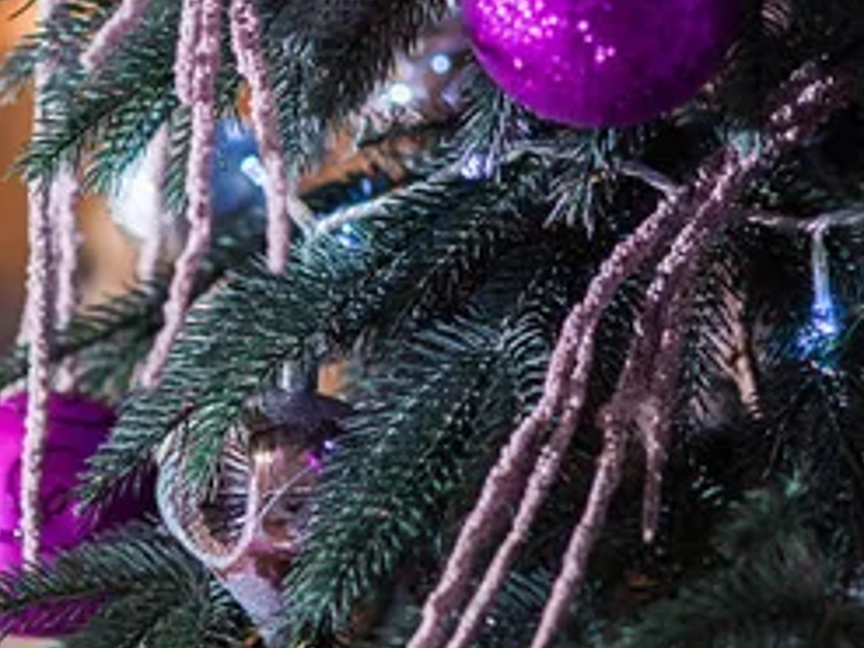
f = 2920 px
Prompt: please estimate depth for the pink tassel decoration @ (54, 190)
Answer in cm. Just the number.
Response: 89.2

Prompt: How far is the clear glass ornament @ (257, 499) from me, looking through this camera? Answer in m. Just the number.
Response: 0.843

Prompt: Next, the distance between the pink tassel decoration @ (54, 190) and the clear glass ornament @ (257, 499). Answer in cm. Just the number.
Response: 12.0

